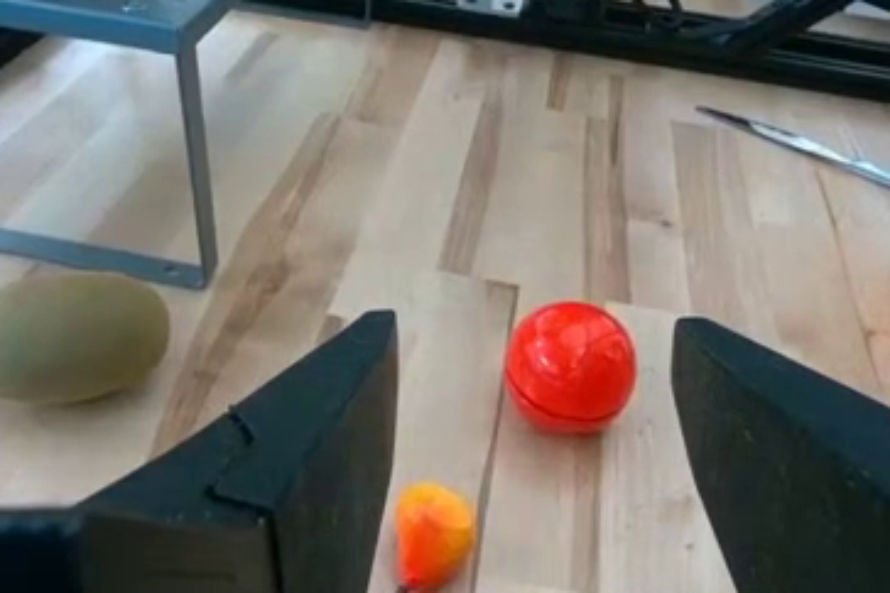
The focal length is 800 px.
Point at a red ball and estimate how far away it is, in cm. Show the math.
Position in the image: (570, 363)
Edges: (506, 367), (636, 367)
Apparent size = 636 - 506 = 130 px
Real size ~ 5.2 cm
Depth = focal length * real size / apparent size = 800 * 5.2 / 130 = 32.0 cm
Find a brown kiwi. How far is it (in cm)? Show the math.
Position in the image: (69, 336)
Edges: (68, 270), (68, 403)
Apparent size = 403 - 270 = 133 px
Real size ~ 5.1 cm
Depth = focal length * real size / apparent size = 800 * 5.1 / 133 = 30.7 cm
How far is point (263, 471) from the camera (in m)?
0.064
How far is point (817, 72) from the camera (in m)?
0.609
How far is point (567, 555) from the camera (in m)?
0.289
